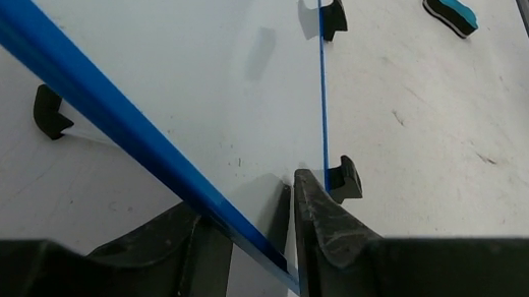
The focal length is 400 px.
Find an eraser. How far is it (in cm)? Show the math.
Location: (439, 3)
Edges: (442, 21), (458, 1)
Size in the image = √((458 − 442)² + (21 − 1)²) = 26 px
Actual size ≈ 3.0 cm
Depth = focal length × actual size ÷ size in the image = 400 × 3.0 ÷ 26 = 46.2 cm
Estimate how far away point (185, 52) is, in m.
0.106
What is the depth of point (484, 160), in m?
0.366
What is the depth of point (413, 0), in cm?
45.8
